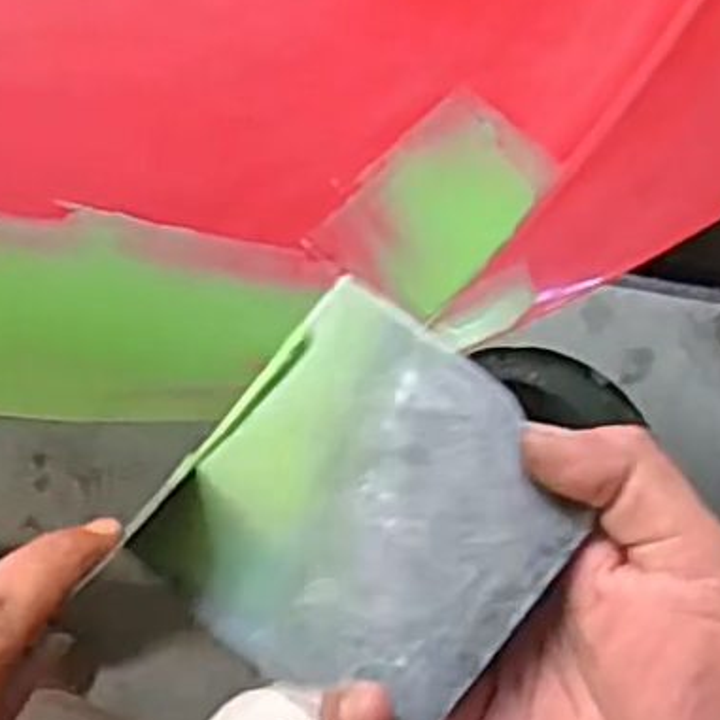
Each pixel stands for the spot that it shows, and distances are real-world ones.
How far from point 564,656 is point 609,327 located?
1.08 m

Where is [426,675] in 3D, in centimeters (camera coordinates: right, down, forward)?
(1.8, 8.5, 32.0)

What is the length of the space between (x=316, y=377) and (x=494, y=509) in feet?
0.21

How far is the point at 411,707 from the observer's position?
318 mm

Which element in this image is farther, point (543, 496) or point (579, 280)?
point (579, 280)

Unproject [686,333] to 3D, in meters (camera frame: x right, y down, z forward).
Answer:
(0.379, -0.030, 1.382)

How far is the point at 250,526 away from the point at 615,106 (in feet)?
1.14

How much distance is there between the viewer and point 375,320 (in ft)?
1.17

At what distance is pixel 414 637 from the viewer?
1.063 feet

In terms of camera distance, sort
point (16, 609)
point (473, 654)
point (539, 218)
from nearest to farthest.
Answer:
point (16, 609) → point (473, 654) → point (539, 218)

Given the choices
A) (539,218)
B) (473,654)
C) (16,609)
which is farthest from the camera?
(539,218)

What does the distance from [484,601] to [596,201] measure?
1.082ft

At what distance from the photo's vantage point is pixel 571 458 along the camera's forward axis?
32.4 centimetres

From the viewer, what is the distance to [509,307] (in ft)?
1.99

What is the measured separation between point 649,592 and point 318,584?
9.0cm

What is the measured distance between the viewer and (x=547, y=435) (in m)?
0.33

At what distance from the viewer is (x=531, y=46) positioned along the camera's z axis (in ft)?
1.94

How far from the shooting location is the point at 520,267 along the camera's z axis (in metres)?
0.60

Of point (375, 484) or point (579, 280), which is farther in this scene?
point (579, 280)

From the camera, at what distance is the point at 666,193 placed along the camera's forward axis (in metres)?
0.62

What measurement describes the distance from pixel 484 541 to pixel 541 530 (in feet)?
0.05

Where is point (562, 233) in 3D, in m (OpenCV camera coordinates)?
(0.102, -0.064, 0.606)

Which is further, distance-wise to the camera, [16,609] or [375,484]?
[375,484]
